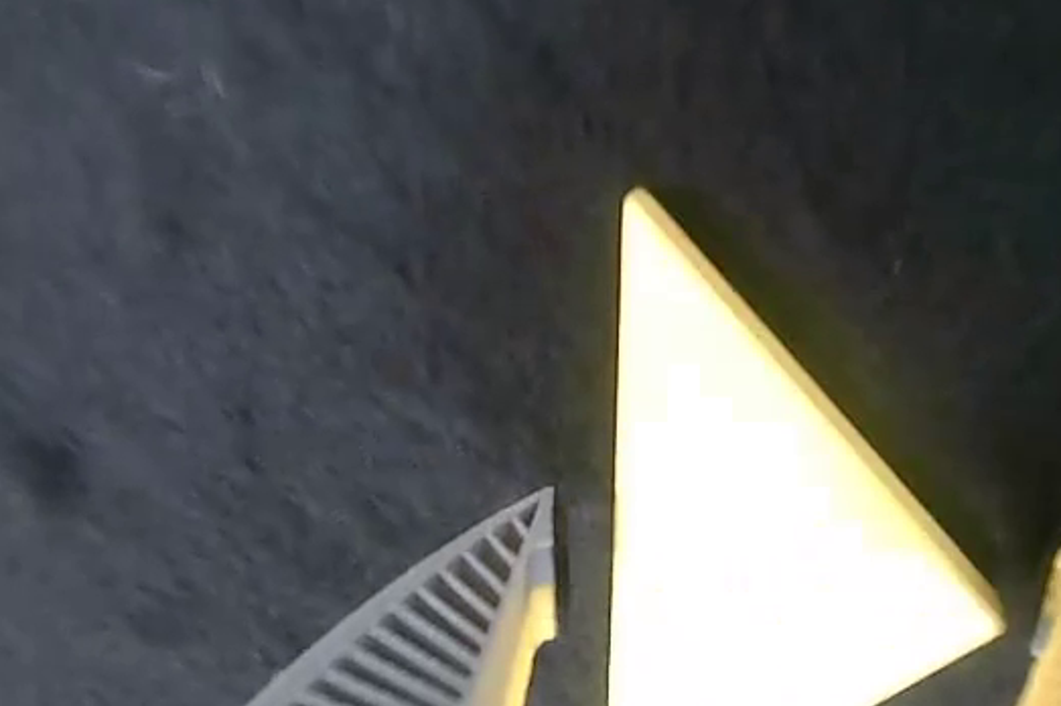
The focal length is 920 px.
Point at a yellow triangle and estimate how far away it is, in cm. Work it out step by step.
Location: (737, 552)
Endpoints: (614, 519), (940, 528)
Span in pixels = sqrt((940 - 614)^2 + (528 - 519)^2) = 326 px
Actual span: about 3.9 cm
Depth = focal length * actual span / span in pixels = 920 * 3.9 / 326 = 11.0 cm
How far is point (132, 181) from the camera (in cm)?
11.8
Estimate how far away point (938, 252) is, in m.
0.10
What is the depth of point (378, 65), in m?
0.11
